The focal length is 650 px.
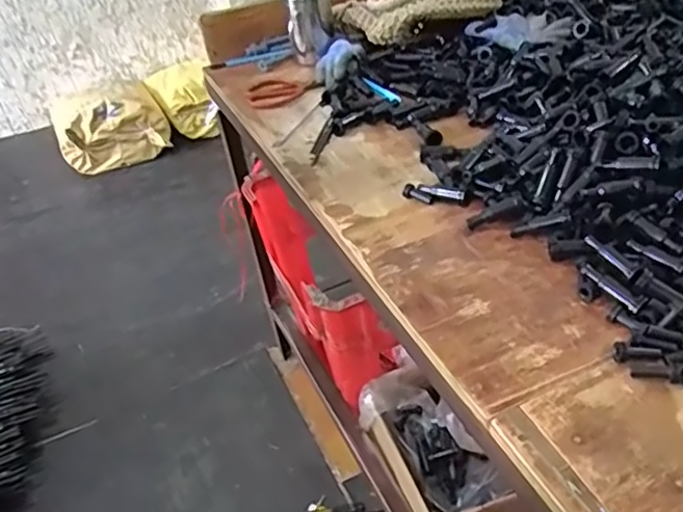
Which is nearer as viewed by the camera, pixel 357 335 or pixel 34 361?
pixel 357 335

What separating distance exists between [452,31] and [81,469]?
3.838 ft

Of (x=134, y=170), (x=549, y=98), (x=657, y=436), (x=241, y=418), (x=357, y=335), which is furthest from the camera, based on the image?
(x=134, y=170)

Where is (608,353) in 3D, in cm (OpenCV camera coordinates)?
(23.1, 8.4, 55.2)

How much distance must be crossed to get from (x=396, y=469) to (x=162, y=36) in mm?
2192

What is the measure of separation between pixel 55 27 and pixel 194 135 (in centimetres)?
71.5

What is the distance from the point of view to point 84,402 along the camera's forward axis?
1.614 m

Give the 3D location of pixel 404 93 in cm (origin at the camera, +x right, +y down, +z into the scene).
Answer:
(9.6, -24.5, 97.4)

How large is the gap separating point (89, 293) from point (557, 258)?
4.988 ft

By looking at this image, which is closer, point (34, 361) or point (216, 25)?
point (216, 25)

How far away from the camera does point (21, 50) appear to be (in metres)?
2.437

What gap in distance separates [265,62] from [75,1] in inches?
65.86

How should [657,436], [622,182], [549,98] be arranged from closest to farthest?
[657,436], [622,182], [549,98]

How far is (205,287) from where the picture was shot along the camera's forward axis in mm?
1785

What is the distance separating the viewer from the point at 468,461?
1.084m

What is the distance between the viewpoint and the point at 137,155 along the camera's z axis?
237.9cm

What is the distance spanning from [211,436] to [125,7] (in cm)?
183.2

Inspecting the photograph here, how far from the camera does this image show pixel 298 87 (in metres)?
1.039

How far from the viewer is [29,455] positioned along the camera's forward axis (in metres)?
1.412

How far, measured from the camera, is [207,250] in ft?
6.570

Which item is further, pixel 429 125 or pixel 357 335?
pixel 357 335

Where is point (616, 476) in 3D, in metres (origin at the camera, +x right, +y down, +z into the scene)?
(0.201, 0.161, 0.466)

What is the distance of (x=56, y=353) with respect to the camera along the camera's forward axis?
1686 mm
